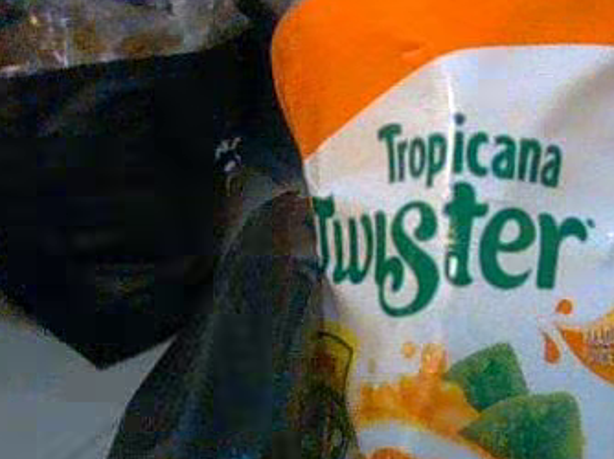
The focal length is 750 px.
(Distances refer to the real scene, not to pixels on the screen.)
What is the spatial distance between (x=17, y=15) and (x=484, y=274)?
83.7 centimetres

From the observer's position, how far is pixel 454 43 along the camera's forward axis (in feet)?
0.195

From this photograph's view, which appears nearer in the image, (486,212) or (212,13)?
(486,212)

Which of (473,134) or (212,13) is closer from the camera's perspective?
(473,134)

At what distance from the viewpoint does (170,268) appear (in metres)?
0.924

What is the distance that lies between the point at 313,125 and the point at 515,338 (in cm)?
2.7

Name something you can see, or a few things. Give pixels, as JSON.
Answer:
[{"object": "clear plastic bottle", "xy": [484, 186]}]

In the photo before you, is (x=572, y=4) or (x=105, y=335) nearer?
(x=572, y=4)

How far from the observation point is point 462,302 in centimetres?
6.2

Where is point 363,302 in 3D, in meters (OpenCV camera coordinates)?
(0.005, 0.006, 0.067)

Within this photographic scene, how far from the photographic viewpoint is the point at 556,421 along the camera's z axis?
61mm

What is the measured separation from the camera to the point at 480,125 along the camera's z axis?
0.060 meters

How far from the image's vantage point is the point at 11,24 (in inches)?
31.48

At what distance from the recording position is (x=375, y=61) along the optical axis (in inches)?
2.51

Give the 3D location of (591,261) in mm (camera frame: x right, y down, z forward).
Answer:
(24, 3, 61)

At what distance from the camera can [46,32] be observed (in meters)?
0.781
